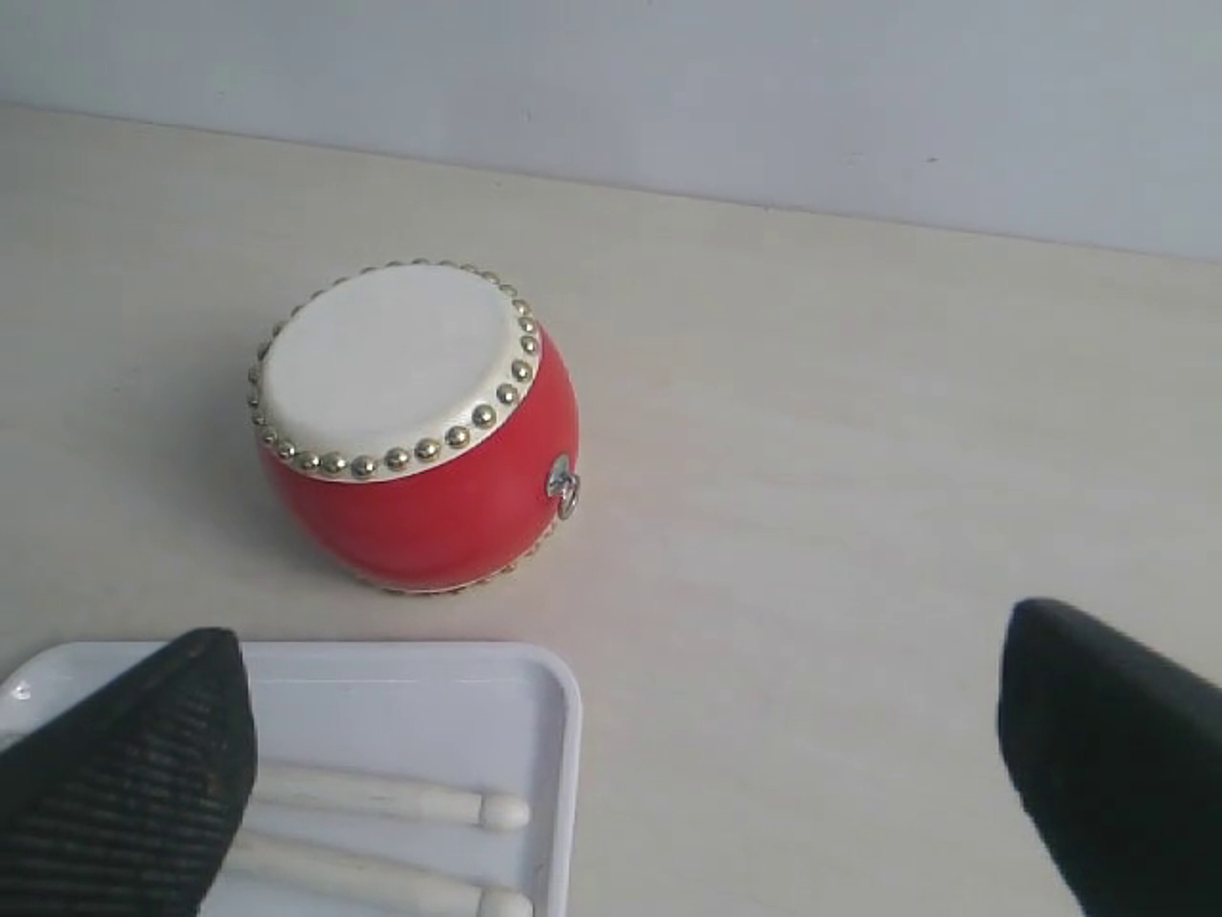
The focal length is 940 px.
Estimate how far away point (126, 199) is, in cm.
68.8
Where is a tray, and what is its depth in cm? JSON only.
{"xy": [472, 715], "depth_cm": 39.4}
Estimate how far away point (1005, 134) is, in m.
0.509
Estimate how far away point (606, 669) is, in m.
0.402
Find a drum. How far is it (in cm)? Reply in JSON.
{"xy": [413, 405], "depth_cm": 36.8}
